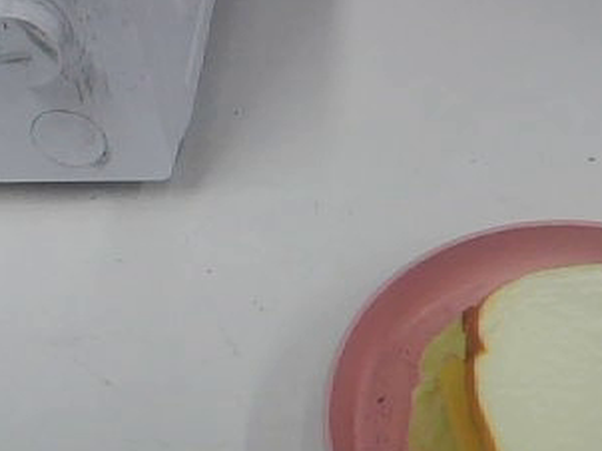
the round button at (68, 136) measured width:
1.4 inches
